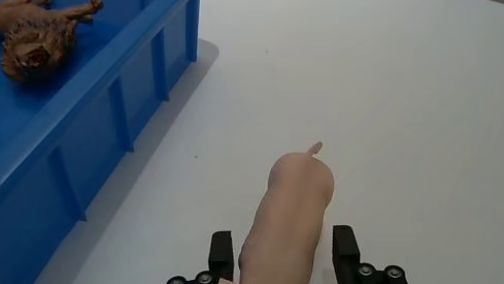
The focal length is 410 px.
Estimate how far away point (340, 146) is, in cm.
25.9
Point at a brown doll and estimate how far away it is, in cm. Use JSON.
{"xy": [35, 30], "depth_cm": 23.1}
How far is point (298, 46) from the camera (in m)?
0.33
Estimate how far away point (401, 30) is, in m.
0.37
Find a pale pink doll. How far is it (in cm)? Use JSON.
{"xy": [286, 228], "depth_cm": 15.6}
